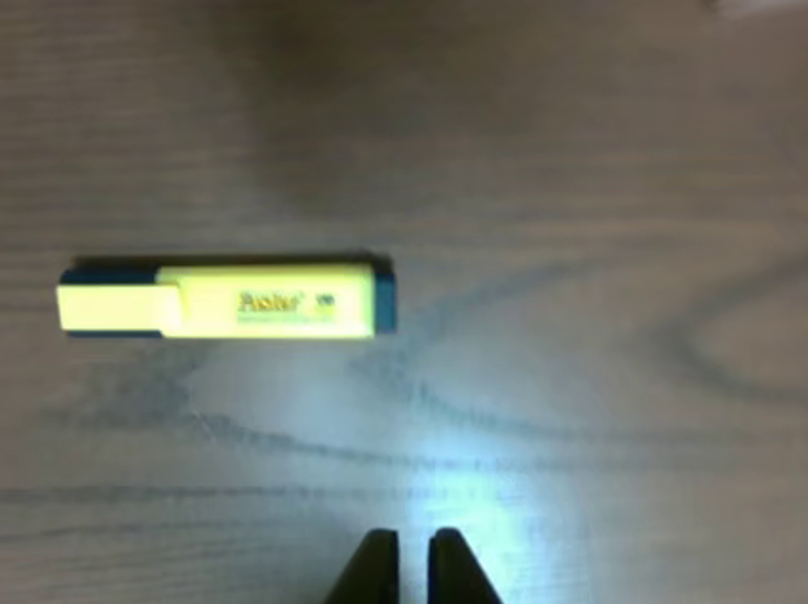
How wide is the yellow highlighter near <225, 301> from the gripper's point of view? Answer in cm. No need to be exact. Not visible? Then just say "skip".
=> 3
